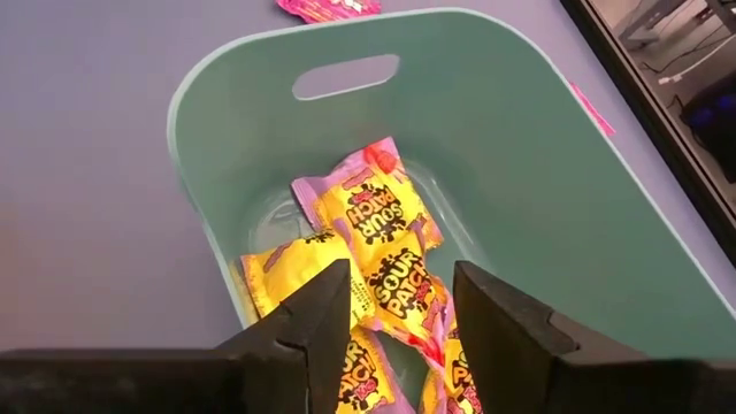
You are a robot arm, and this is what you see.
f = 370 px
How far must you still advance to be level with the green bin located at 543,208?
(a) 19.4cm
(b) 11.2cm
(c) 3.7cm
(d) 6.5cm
(b) 11.2cm
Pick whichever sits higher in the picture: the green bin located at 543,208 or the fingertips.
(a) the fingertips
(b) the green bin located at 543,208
(b) the green bin located at 543,208
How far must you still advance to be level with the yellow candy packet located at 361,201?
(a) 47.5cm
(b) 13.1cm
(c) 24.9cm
(b) 13.1cm
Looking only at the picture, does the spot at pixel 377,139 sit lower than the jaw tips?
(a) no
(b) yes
(a) no
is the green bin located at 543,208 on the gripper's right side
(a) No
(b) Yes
(b) Yes
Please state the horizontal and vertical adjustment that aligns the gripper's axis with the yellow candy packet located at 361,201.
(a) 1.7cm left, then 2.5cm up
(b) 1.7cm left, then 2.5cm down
(b) 1.7cm left, then 2.5cm down
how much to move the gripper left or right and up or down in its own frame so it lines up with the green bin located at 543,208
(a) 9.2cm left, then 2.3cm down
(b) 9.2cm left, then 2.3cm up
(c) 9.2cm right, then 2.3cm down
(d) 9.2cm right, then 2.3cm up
(c) 9.2cm right, then 2.3cm down
